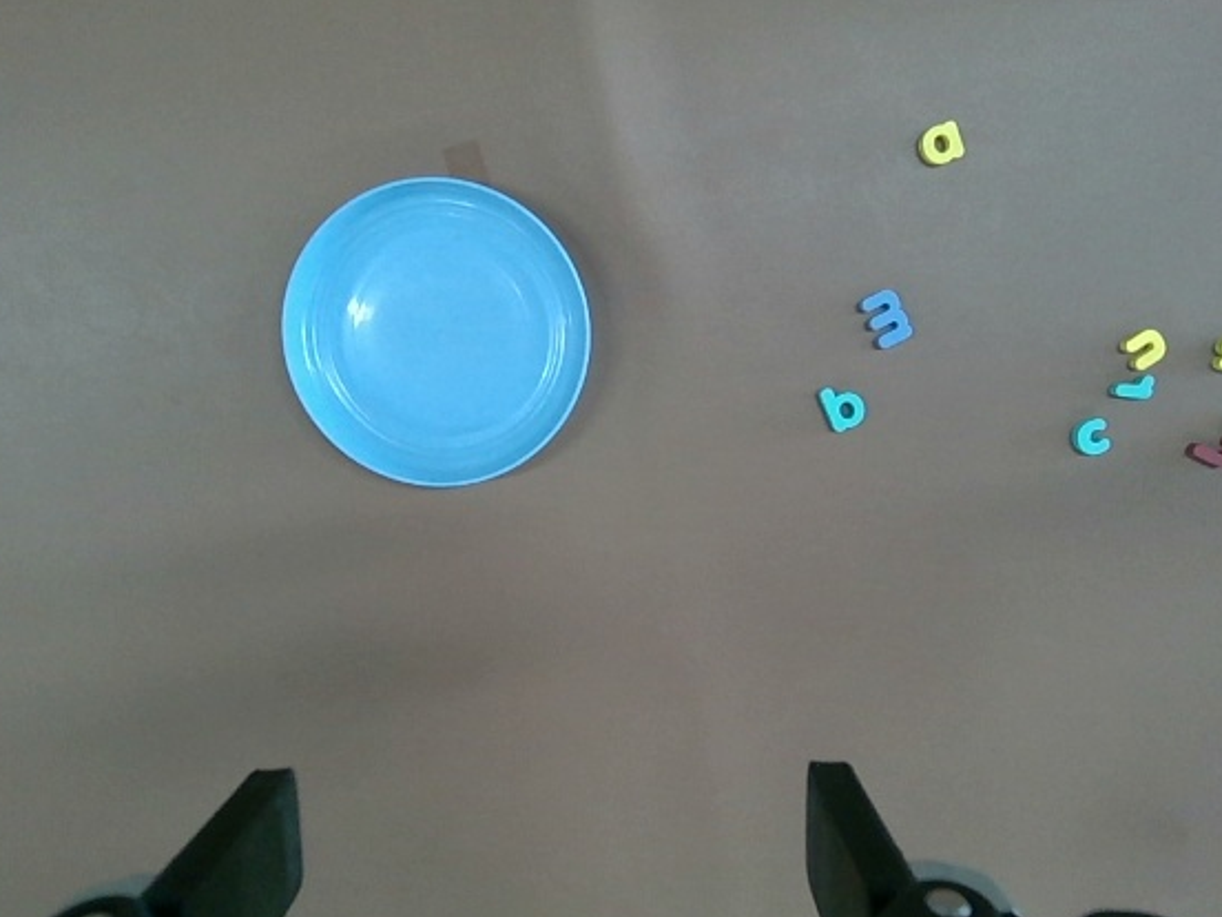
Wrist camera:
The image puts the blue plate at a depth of 56.9 centimeters.
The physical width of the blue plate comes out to 19.7 centimeters.
